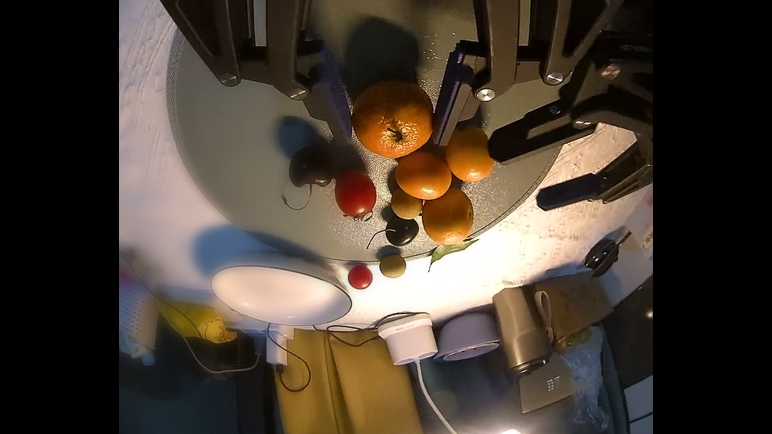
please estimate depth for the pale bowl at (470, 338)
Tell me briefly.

38.5 cm from the camera.

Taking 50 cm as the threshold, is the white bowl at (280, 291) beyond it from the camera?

no

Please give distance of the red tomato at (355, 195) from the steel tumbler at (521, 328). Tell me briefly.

It comes to 36.3 cm.

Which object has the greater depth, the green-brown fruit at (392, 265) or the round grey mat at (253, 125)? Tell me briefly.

The green-brown fruit lies farther out.

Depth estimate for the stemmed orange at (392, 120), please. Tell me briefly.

Somewhere near 10.4 cm.

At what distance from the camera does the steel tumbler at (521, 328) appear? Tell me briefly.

Looks like 32.4 cm.

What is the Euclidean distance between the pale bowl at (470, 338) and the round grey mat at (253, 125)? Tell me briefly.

I'd say 45.4 cm.

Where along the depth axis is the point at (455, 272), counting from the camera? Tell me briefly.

Roughly 30.5 cm.

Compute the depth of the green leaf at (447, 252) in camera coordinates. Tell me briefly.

Maybe 26.2 cm.

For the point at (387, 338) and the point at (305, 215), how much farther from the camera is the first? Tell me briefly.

The point at (387, 338) sits 24.4 cm further back.

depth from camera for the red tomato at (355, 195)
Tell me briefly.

Looks like 15.2 cm.

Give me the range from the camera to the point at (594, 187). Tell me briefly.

The point at (594, 187) sits about 11.9 cm away.

